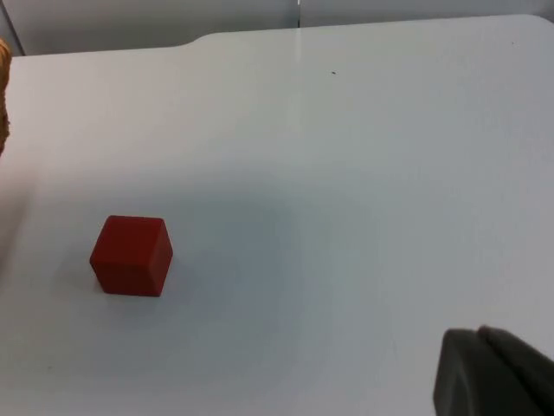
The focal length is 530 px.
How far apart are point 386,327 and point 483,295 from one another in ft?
0.297

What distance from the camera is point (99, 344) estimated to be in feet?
1.411

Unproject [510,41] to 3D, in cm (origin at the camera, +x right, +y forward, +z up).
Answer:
(31.2, 71.0, 24.3)

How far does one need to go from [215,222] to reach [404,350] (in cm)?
21.2

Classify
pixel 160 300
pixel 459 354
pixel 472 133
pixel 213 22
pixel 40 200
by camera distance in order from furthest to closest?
1. pixel 213 22
2. pixel 472 133
3. pixel 40 200
4. pixel 160 300
5. pixel 459 354

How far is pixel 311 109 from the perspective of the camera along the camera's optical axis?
625 millimetres

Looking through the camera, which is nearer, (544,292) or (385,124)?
(544,292)

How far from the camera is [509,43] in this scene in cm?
70.7

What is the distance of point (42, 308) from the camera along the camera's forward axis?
1.491ft

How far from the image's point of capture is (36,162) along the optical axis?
1.885ft

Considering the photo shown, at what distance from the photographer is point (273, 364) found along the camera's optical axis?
41.4cm

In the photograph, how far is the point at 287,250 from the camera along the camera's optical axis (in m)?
0.488

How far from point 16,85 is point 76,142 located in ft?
0.502

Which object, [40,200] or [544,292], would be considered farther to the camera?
[40,200]

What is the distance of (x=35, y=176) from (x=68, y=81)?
17.4 cm

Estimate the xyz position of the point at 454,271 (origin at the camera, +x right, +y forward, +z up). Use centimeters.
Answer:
(15.7, 46.6, -4.3)

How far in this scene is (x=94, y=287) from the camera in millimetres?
466

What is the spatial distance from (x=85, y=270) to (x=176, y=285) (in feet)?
0.281

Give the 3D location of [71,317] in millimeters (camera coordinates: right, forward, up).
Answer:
(-172, 447, -80)

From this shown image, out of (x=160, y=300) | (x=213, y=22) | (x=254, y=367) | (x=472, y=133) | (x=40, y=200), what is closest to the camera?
(x=254, y=367)

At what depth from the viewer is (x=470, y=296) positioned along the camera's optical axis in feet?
1.473

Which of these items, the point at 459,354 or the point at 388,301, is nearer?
the point at 459,354

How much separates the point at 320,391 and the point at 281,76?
0.414 m
